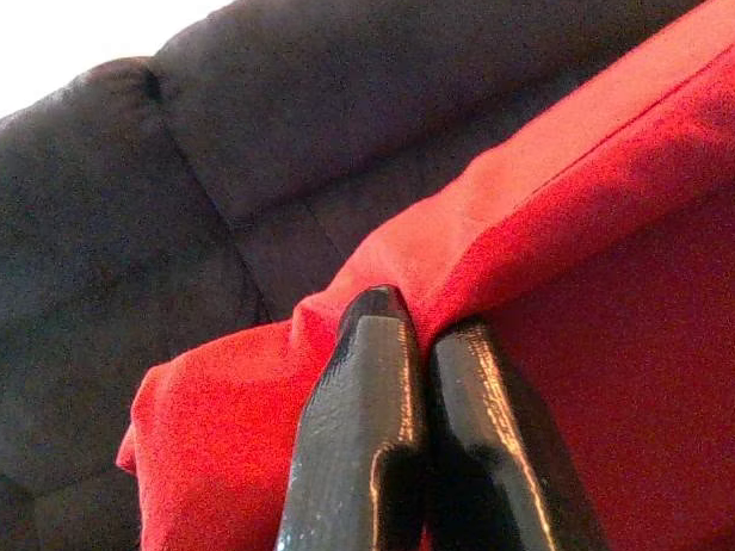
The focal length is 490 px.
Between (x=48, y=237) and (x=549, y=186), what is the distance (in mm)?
584

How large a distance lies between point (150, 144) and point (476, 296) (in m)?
0.522

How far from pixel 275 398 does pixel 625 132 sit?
0.083m

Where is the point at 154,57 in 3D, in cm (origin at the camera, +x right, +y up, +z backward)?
(-23.1, 23.6, -52.4)

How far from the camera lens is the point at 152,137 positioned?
511 millimetres

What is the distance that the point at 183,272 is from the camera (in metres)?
0.558

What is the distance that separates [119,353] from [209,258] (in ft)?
0.495

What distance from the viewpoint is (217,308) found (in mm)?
562

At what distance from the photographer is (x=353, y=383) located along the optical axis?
6.3 centimetres

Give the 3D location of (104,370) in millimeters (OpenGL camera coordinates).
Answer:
(-304, -110, -564)

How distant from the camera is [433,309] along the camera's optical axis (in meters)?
0.073

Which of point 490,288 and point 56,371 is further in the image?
point 56,371

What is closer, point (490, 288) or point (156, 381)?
point (490, 288)

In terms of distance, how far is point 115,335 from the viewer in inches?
22.04

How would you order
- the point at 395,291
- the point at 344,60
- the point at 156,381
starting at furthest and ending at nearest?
the point at 344,60
the point at 156,381
the point at 395,291

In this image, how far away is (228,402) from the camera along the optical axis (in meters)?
0.103

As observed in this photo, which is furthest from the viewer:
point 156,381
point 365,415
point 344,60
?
point 344,60

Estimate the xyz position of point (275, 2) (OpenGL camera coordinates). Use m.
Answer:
(-0.093, 0.274, -0.485)

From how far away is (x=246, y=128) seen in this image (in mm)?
510

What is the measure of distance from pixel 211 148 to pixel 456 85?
26.5 cm

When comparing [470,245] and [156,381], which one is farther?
[156,381]

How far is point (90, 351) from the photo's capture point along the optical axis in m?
0.562
